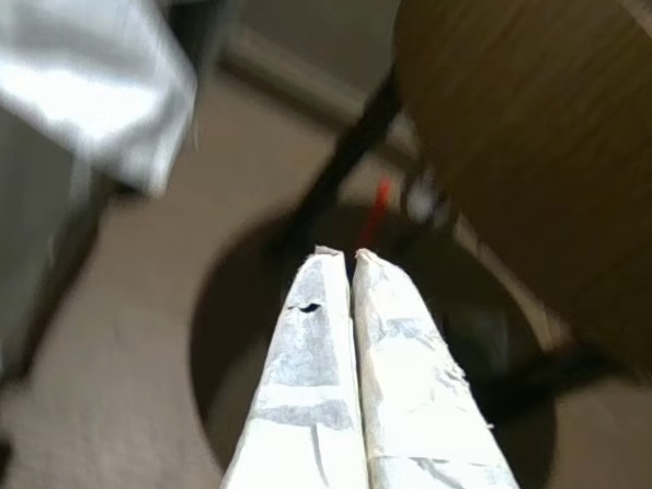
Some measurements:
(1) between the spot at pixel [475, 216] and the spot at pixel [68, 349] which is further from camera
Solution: spot at pixel [68, 349]
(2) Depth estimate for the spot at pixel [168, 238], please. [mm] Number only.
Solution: 917
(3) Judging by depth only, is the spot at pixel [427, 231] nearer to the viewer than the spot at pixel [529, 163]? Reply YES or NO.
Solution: NO
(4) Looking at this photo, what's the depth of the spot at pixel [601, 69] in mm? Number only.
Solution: 354
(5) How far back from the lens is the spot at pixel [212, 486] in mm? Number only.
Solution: 806
